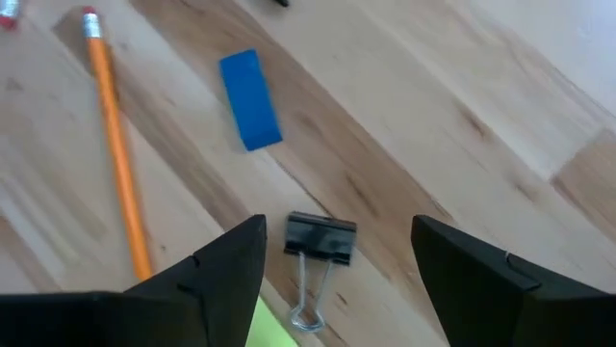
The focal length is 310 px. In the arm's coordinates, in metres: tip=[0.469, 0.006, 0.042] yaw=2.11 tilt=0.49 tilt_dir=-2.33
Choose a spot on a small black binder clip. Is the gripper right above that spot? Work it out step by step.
Small black binder clip: at (320, 239)
Going straight down, the gripper lands at: (348, 222)
Error right in the picture: about -0.013 m
Error up in the picture: about -0.008 m
Picture right, in the arm's axes = (cos(yaw), sin(yaw)) = (cos(2.11), sin(2.11)) = (-0.513, 0.858)
Picture up, in the arm's axes = (-sin(yaw), cos(yaw)) = (-0.858, -0.513)
Move = error right * picture right + error up * picture up = -0.013 * (-0.513, 0.858) + (-0.008) * (-0.858, -0.513) = (0.014, -0.007) m
Goal = tip + move = (0.469, 0.006) + (0.014, -0.007) = (0.483, -0.001) m
Length of the move = sqrt(0.014^2 + (-0.007)^2) = 0.016 m
Lined up (within 0.02 m)? 0.016 < 0.02, so yes
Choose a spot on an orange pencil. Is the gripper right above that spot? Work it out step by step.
Orange pencil: at (116, 147)
Going straight down, the gripper lands at: (348, 222)
Error right in the picture: about -0.123 m
Error up in the picture: about 0.038 m
Picture right, in the arm's axes = (cos(yaw), sin(yaw)) = (cos(2.11), sin(2.11)) = (-0.513, 0.858)
Picture up, in the arm's axes = (-sin(yaw), cos(yaw)) = (-0.858, -0.513)
Move = error right * picture right + error up * picture up = -0.123 * (-0.513, 0.858) + 0.038 * (-0.858, -0.513) = (0.030, -0.125) m
Goal = tip + move = (0.469, 0.006) + (0.030, -0.125) = (0.499, -0.119) m
Length of the move = sqrt(0.030^2 + (-0.125)^2) = 0.129 m
Lined up (within 0.02 m)? 0.129 >= 0.02, so no
